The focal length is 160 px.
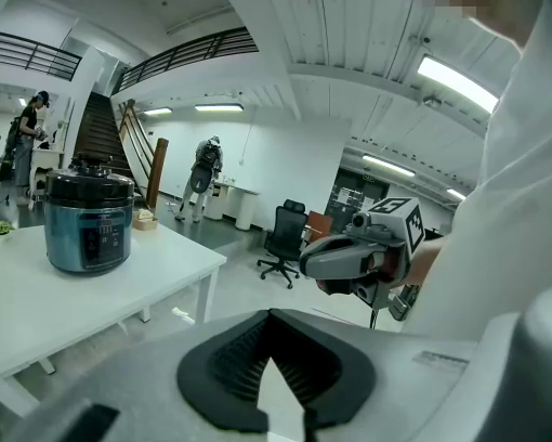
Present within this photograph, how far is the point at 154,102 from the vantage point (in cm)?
331.7

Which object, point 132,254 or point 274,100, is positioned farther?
point 274,100

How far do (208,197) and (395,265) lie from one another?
3.27m

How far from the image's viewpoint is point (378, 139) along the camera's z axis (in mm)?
2989

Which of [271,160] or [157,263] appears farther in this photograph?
[271,160]

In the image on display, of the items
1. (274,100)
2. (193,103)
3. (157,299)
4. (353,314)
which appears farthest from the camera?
(193,103)

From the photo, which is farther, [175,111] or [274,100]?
[175,111]

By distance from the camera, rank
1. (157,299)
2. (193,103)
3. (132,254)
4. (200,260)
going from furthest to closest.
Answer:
(193,103) → (200,260) → (132,254) → (157,299)

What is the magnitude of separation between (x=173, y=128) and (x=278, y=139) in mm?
3129

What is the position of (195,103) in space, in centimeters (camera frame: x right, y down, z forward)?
(-197.9, -302.7, 340.8)

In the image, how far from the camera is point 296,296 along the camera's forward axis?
1.91 m

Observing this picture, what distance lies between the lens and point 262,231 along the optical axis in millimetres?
3425

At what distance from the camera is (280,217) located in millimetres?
2506

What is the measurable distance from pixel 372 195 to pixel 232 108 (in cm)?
483.8

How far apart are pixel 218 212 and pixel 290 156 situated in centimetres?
182.6

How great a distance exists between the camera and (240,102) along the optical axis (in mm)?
3139

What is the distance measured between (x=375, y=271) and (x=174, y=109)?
574.7cm

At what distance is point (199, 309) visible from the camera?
26.10 inches

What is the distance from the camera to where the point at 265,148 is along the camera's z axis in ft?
10.71

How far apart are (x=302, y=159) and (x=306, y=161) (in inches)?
3.76

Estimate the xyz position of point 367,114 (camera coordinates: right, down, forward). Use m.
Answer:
(1.548, -1.805, 2.340)

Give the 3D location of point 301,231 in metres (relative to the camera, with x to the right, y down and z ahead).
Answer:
(0.398, 0.158, 2.536)

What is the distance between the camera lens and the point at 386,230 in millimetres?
209
